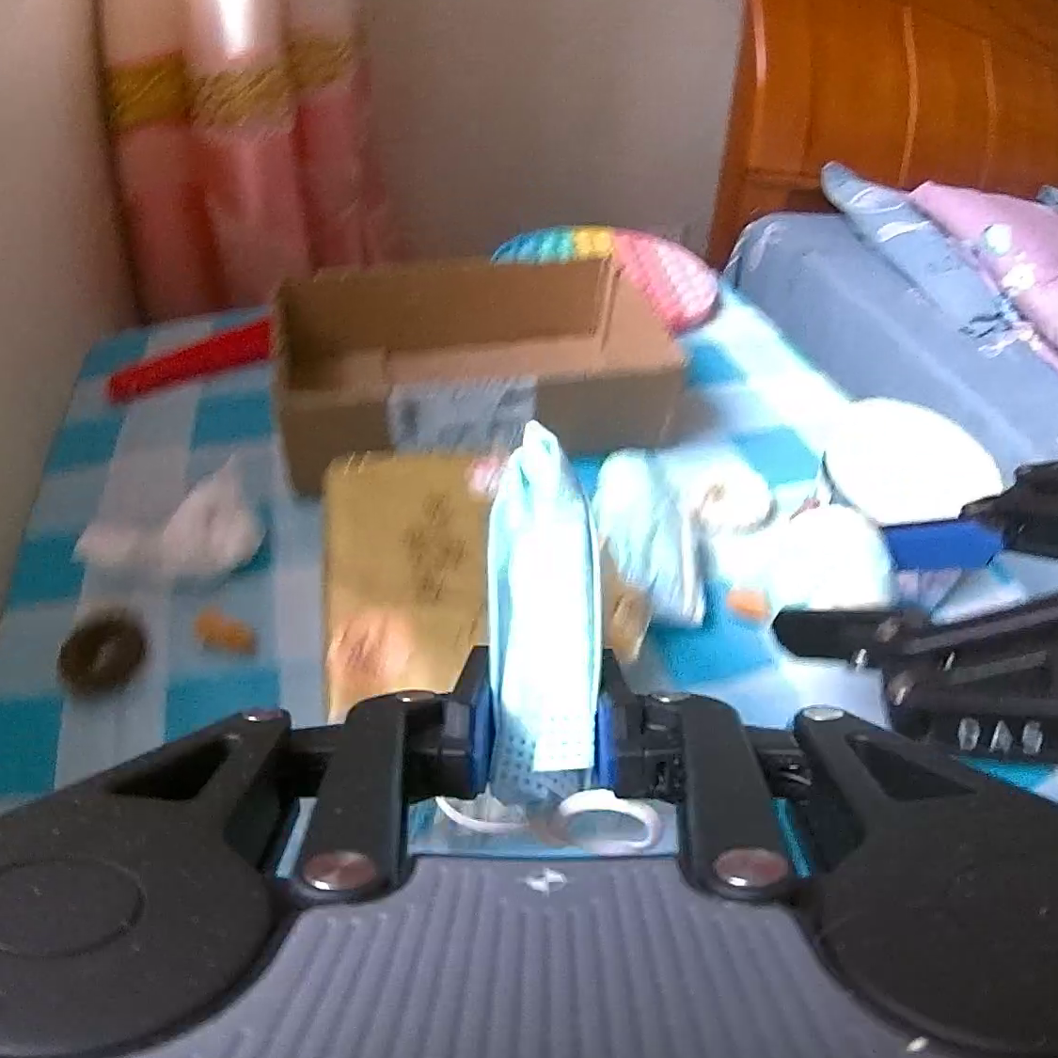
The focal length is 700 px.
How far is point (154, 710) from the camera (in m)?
0.26
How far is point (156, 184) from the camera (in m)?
0.53
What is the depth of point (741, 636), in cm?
31.5
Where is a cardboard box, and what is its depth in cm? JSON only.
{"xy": [430, 356], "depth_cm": 46.7}
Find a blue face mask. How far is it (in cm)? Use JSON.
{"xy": [544, 556], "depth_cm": 13.9}
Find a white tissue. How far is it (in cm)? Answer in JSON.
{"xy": [215, 530], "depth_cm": 31.2}
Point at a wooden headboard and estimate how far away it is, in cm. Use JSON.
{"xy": [900, 59], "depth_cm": 100.3}
